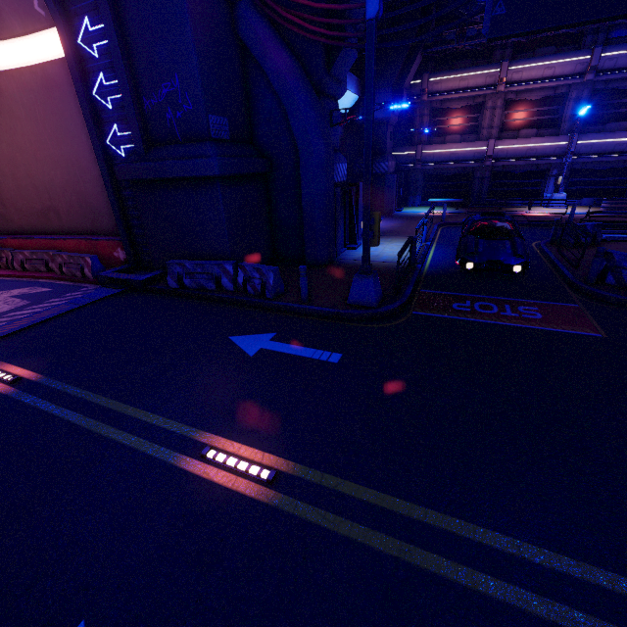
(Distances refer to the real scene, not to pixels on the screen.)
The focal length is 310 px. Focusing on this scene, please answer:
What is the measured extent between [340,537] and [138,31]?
13.4 meters

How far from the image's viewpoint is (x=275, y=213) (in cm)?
1260

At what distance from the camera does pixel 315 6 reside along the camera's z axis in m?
8.86

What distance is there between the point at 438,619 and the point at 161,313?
30.2 feet

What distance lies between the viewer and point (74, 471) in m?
4.48

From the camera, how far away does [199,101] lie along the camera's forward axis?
30.8 feet

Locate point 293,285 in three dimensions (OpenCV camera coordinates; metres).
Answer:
(-0.68, -0.94, 10.54)

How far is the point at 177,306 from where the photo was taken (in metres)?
9.89

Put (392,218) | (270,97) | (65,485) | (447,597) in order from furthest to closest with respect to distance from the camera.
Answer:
(392,218) > (270,97) > (65,485) > (447,597)

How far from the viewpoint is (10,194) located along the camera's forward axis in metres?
14.7

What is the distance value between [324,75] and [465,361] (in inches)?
449

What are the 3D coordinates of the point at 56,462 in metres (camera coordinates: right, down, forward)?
(-3.80, 2.21, 4.64)

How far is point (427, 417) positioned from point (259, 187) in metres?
10.0

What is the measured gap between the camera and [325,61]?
11531 millimetres

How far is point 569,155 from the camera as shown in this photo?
21500 mm

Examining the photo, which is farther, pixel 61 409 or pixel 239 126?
pixel 239 126

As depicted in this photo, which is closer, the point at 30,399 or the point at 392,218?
the point at 30,399

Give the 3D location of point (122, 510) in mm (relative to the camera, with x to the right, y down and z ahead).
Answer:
(-2385, 2471, 3924)

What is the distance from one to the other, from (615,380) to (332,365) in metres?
5.17

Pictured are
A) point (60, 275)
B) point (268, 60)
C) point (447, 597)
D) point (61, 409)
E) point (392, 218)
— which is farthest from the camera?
point (392, 218)

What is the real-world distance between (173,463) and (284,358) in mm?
2995

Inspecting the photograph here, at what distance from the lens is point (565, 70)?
20125mm
